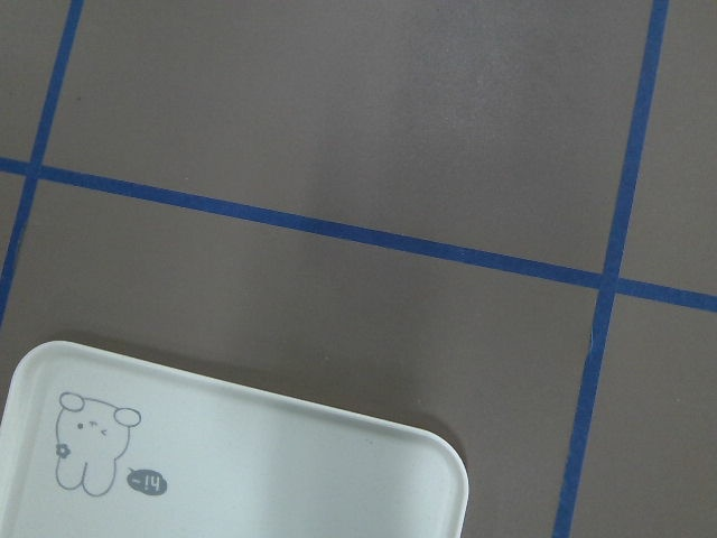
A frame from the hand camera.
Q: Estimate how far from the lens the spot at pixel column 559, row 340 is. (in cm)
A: 33
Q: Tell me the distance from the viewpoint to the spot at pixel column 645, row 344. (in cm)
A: 33
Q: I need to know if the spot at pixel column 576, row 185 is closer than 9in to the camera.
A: no
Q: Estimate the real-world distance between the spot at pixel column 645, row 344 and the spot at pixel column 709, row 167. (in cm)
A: 12
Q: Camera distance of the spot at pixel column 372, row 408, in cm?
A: 34
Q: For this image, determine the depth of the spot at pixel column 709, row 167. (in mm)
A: 329
